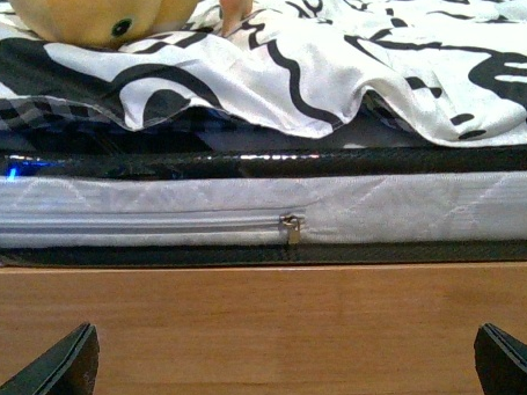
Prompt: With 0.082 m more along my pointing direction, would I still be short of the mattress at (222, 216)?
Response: Yes.

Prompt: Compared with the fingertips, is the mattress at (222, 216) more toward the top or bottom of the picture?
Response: Top.

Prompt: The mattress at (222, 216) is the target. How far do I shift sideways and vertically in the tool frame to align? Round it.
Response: 2 cm left; 7 cm down.

